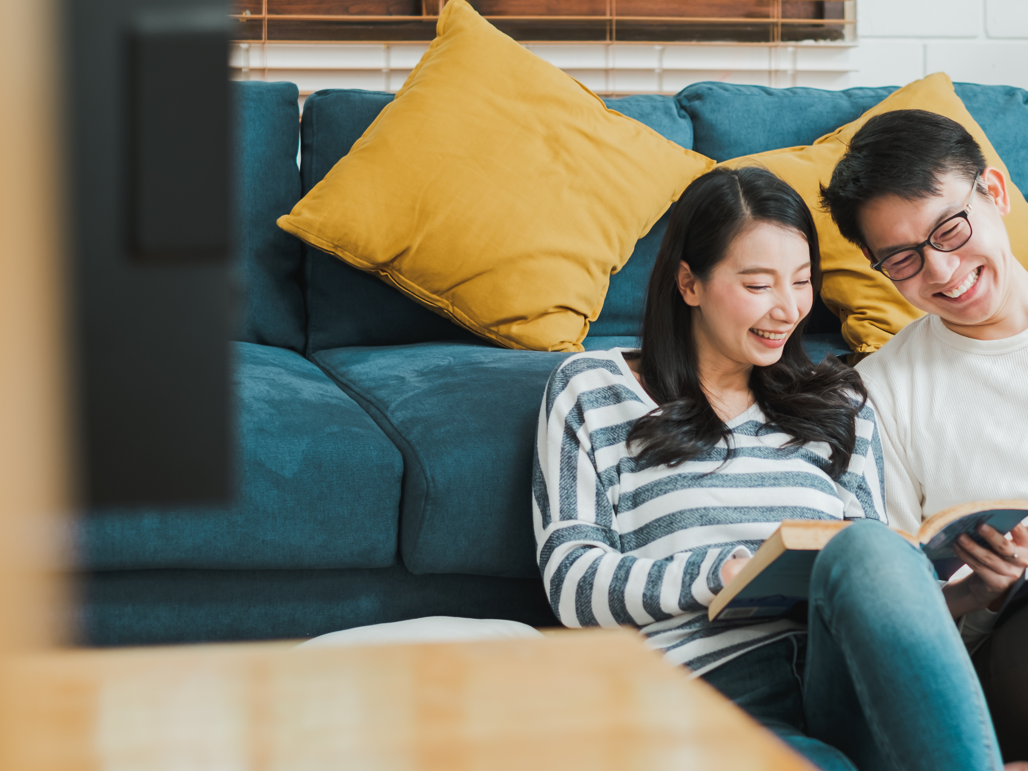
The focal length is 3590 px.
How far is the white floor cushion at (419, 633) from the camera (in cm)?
361.0
